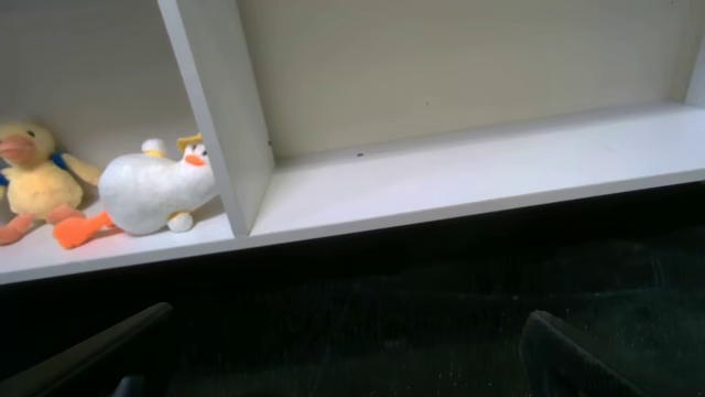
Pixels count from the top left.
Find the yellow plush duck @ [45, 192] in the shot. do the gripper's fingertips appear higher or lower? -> lower
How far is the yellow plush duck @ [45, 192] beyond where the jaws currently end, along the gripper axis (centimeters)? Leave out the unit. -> 27.2
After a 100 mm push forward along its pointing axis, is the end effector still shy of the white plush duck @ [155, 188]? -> yes
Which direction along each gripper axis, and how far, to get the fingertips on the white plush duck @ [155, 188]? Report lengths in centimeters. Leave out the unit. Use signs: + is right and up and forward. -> -18.6, -7.3, 22.4
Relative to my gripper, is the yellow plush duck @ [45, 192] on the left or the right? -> left
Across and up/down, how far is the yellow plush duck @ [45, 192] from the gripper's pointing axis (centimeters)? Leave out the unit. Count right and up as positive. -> -34.1, -10.3
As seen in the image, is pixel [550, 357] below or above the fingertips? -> below
